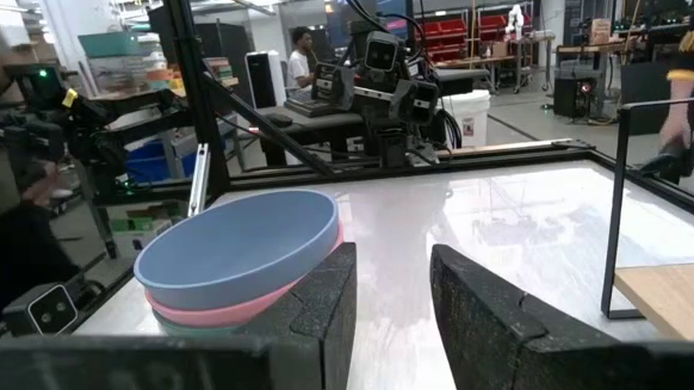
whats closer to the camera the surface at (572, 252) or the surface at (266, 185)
The surface at (572, 252) is nearer the lens.
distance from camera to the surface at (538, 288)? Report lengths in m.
Looks like 0.371 m.
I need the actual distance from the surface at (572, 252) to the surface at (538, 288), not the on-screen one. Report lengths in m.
0.083 m
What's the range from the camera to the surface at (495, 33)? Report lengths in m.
Maybe 4.033 m.
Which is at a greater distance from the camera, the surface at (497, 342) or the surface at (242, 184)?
I think the surface at (242, 184).
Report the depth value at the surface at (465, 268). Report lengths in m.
About 0.085 m.
